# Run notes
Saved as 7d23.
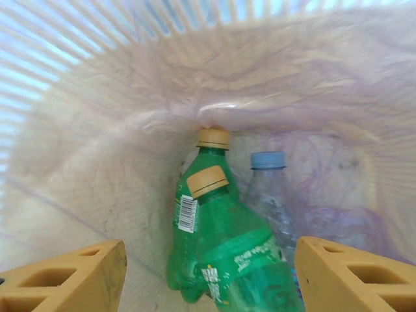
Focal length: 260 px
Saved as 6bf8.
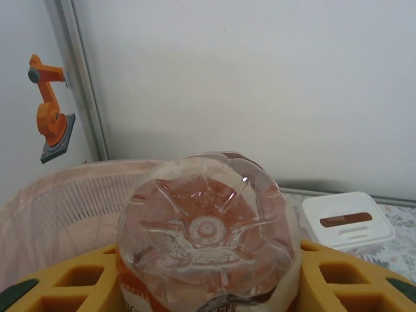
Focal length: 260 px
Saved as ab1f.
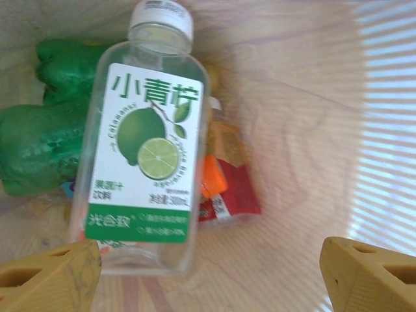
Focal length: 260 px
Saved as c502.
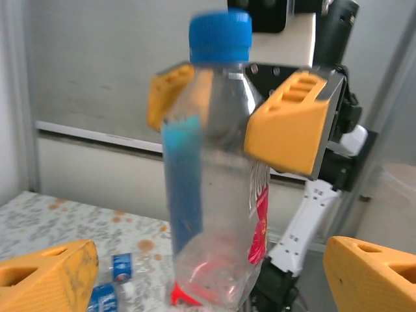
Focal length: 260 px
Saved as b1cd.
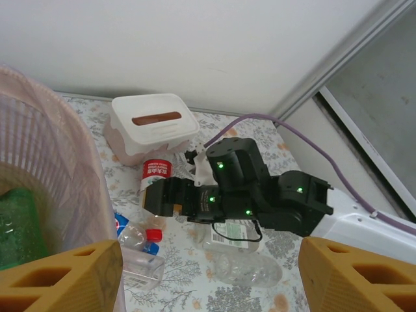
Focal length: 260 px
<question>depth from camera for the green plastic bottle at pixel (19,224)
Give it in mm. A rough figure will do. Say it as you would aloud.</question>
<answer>two hundred twenty-nine millimetres</answer>
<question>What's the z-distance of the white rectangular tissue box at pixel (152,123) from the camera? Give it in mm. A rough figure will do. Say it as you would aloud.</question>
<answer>five hundred thirty-nine millimetres</answer>
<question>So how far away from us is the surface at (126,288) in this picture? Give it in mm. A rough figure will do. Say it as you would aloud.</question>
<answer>four hundred thirteen millimetres</answer>
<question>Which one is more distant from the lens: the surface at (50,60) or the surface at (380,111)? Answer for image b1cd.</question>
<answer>the surface at (380,111)</answer>
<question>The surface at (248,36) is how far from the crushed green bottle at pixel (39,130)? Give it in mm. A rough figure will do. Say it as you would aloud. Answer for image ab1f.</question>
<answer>one hundred sixty-one millimetres</answer>
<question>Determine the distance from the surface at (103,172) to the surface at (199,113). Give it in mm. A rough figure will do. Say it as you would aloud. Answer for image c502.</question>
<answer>eight hundred eighty-two millimetres</answer>
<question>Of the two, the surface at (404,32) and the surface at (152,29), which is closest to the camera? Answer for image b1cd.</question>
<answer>the surface at (152,29)</answer>
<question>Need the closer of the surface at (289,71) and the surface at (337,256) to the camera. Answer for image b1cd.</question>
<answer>the surface at (337,256)</answer>
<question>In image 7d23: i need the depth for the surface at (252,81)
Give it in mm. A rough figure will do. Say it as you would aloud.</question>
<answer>one hundred forty-six millimetres</answer>
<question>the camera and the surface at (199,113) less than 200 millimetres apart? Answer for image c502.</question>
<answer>yes</answer>
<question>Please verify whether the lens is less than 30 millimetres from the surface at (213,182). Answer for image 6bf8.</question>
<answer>no</answer>
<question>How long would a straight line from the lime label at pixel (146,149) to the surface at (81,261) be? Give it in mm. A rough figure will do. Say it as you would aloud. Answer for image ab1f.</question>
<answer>sixty-five millimetres</answer>
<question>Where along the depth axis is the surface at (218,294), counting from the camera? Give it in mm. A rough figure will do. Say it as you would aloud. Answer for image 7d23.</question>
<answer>one hundred seventy-four millimetres</answer>
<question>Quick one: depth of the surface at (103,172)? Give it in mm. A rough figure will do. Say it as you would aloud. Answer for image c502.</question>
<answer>nine hundred twenty millimetres</answer>
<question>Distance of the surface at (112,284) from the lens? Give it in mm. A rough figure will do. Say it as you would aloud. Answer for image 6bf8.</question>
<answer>sixty-one millimetres</answer>
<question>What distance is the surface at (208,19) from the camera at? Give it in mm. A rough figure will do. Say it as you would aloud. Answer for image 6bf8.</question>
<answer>four hundred forty-four millimetres</answer>
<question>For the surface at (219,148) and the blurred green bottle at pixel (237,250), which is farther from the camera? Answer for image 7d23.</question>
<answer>the surface at (219,148)</answer>
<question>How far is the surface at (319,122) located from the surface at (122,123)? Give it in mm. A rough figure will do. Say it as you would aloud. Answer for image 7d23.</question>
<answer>one hundred sixty-six millimetres</answer>
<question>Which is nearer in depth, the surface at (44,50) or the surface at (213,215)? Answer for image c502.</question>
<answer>the surface at (213,215)</answer>
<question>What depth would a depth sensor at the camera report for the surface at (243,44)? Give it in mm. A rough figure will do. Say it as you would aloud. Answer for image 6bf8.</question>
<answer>four hundred sixty-eight millimetres</answer>
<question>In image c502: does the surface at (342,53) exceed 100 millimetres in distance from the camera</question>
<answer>yes</answer>
